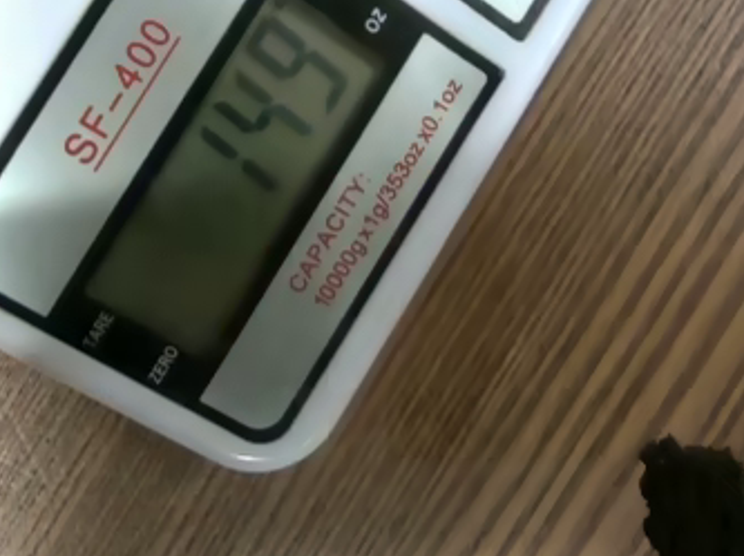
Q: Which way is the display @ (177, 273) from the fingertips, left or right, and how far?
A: Left 2.1 centimetres
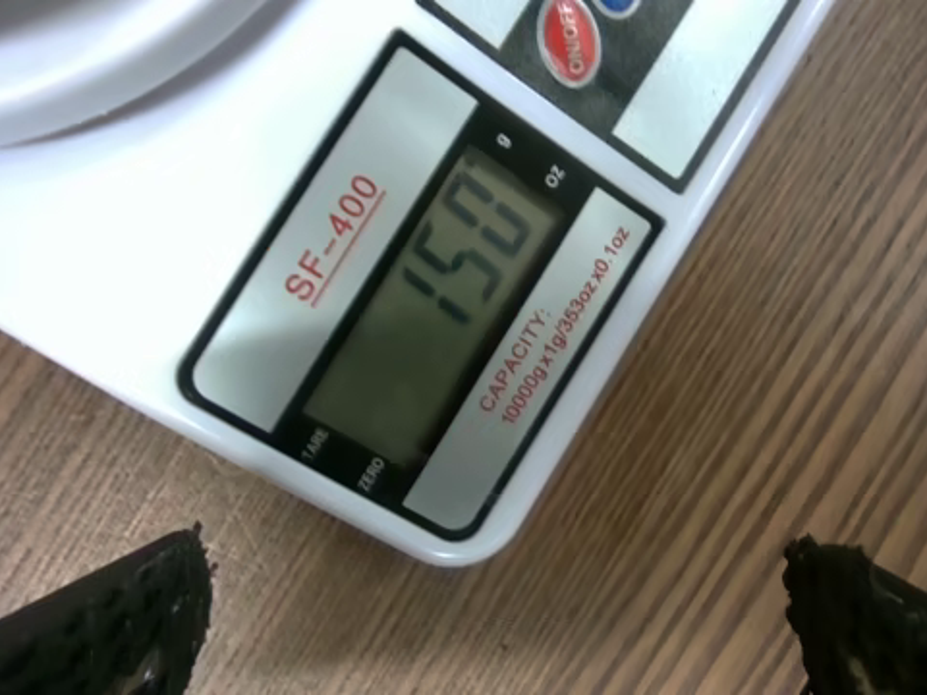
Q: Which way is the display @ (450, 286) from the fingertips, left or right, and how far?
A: Left 1.0 centimetres
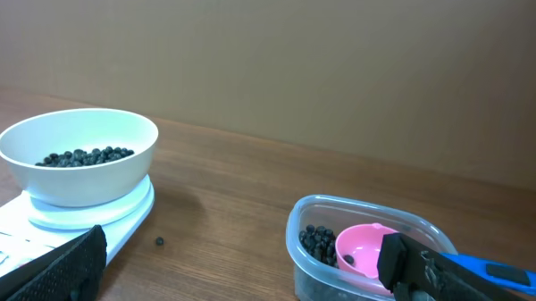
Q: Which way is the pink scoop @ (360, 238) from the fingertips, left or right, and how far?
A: Right 11.5 centimetres
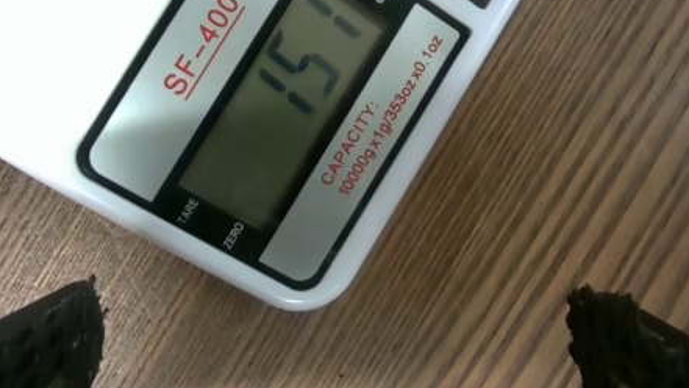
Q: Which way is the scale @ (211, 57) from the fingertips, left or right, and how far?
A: Left 2.7 centimetres
